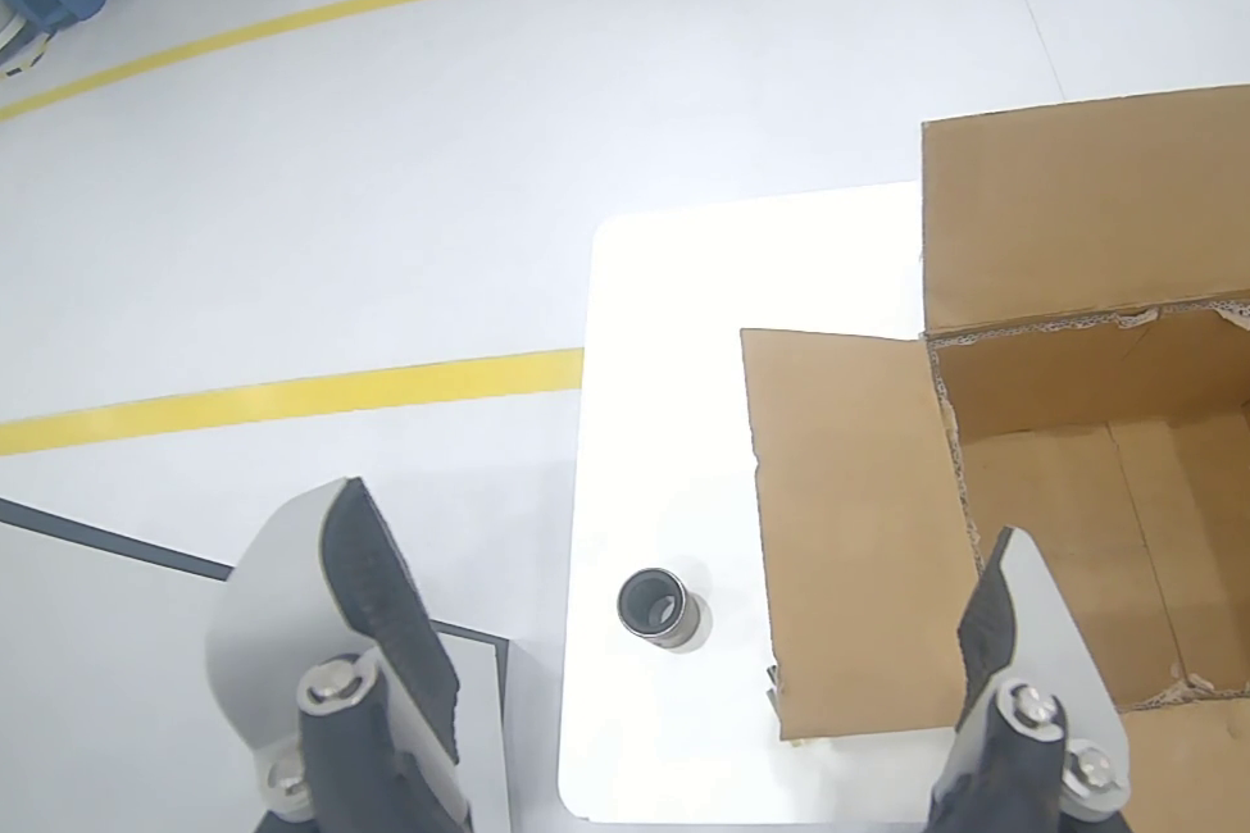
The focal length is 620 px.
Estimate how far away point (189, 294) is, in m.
1.524
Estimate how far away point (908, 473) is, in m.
0.344
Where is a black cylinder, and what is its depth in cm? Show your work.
Location: (659, 610)
Edges: (636, 634), (685, 585)
Apparent size = √((685 - 636)² + (634 - 585)²) = 69 px
Real size ≈ 4.9 cm
Distance = focal length × real size / apparent size = 620 × 4.9 / 69 = 44.0 cm
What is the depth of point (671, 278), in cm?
62.1
